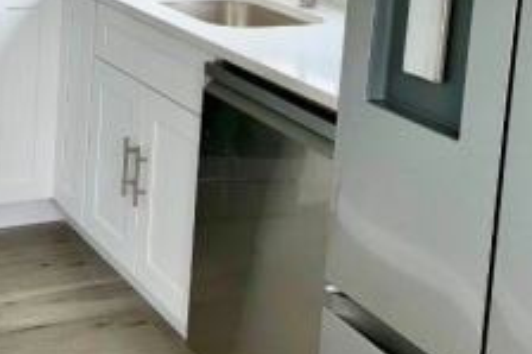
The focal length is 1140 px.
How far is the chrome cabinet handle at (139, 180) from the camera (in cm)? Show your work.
Endpoints: (137, 145), (137, 207)
Real size ≈ 17.1 cm
Apparent size = 207 - 145 = 62 px
Distance from the camera = focal length × real size / apparent size = 1140 × 17.1 / 62 = 314.4 cm
